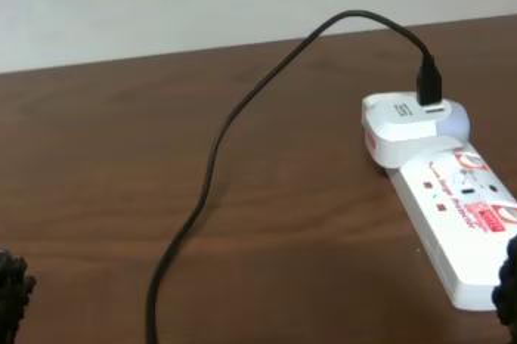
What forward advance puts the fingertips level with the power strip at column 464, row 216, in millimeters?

172 mm

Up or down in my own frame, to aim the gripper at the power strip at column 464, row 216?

Down

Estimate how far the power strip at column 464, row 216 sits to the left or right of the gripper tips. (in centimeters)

Right by 13.1 cm

